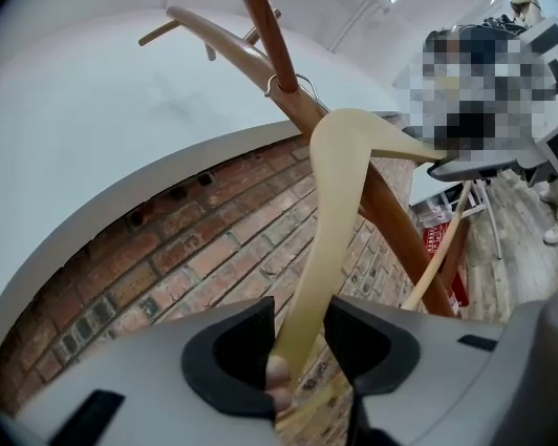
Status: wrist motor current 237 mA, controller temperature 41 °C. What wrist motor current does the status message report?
237 mA

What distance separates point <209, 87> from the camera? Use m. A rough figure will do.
That's 0.32 m.

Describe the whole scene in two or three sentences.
A gripper with black pads holds a pale wooden clothes hanger near a brown wooden coat stand with pegs. Behind it are a brick-patterned wall and a large smooth white surface. On the right there is a pixelated area, along with a light wood-look floor and some items in the background.

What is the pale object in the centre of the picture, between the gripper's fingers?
A wooden clothes hanger

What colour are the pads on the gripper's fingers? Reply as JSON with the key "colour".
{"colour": "black"}

